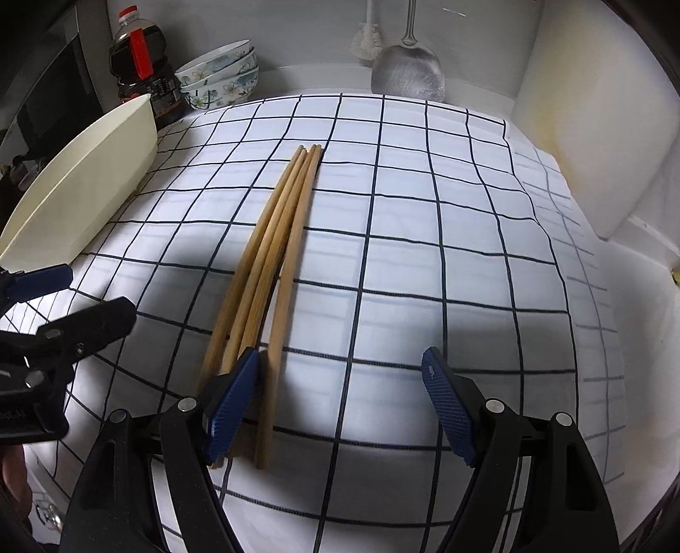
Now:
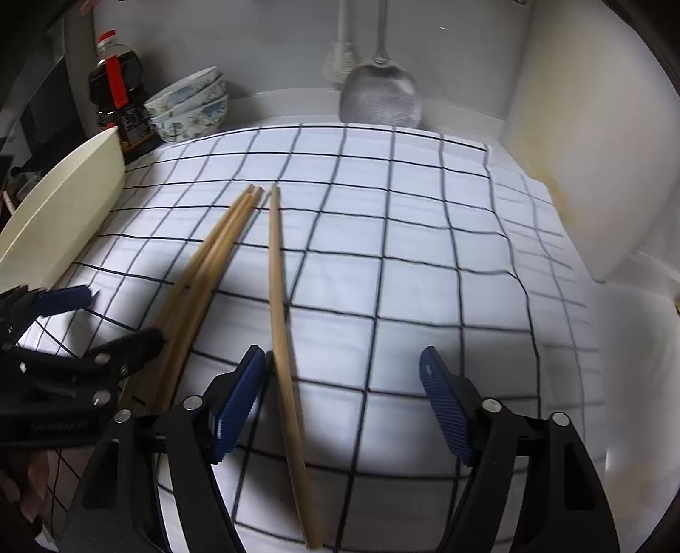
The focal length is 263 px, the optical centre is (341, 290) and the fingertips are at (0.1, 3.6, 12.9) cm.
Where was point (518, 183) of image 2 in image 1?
[532, 153]
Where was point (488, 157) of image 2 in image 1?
[505, 130]
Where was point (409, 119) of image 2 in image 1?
[434, 95]
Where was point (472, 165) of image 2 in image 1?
[494, 136]
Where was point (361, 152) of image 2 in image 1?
[399, 120]
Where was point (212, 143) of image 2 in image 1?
[253, 109]
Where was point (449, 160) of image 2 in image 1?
[475, 131]
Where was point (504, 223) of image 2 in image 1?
[523, 185]
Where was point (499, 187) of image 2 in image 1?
[517, 155]
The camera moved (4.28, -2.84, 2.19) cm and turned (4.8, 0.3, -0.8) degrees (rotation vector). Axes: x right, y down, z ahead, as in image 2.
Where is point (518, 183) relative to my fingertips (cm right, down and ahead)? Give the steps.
Same point in image 1: (532, 153)
Lens distortion: too large to triangulate
Depth ≈ 20.0 cm
Right of the camera ≈ 17.6 cm
Down from the camera ≈ -10.5 cm
Offset = (right, down, depth) − fingertips = (17.6, -10.5, 20.0) − (0.1, 3.6, 12.9) = (17.5, -14.1, 7.1) cm
Is that point where the fingertips would close? no
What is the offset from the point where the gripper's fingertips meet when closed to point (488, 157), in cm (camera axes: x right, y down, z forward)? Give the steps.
Same point in image 1: (505, 130)
Lens distortion: too large to triangulate
Depth ≈ 20.5 cm
Right of the camera ≈ 14.5 cm
Down from the camera ≈ -13.1 cm
Offset = (right, down, depth) − fingertips = (14.5, -13.1, 20.5) − (0.1, 3.6, 12.9) = (14.4, -16.7, 7.6) cm
Is that point where the fingertips would close? no
